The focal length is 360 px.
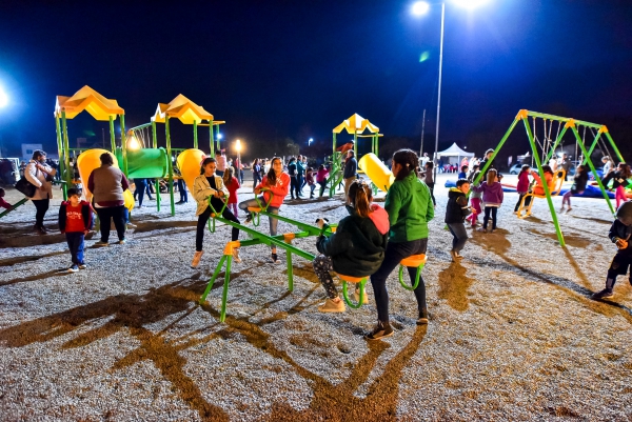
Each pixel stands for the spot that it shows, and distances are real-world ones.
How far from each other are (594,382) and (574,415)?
20.8 inches

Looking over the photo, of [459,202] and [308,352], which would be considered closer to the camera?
[308,352]

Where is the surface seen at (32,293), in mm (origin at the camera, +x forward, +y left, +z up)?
(4609, 3623, -1049)

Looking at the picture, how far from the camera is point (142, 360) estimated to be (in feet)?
10.0

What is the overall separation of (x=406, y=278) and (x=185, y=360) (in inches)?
127

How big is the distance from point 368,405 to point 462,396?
0.72 m

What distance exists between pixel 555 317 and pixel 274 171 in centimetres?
429

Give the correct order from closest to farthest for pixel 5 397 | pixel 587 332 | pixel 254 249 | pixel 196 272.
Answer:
pixel 5 397 < pixel 587 332 < pixel 196 272 < pixel 254 249

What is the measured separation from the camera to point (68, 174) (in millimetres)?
8367

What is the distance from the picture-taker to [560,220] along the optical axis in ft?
32.4

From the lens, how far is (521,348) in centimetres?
329

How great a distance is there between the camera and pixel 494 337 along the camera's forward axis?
3.49 m

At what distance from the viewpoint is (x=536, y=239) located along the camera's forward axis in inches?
303

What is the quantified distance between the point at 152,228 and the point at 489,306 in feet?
24.3

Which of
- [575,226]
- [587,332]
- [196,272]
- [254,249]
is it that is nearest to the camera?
[587,332]

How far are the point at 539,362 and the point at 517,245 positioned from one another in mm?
4641

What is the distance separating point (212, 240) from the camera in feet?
24.6

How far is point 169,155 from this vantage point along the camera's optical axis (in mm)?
10266

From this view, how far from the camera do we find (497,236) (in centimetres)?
804

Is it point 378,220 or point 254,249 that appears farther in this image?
point 254,249

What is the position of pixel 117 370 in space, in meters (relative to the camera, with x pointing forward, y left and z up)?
(2.91, 1.60, -1.29)

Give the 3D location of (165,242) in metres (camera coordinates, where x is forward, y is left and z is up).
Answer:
(7.24, 3.01, -0.63)
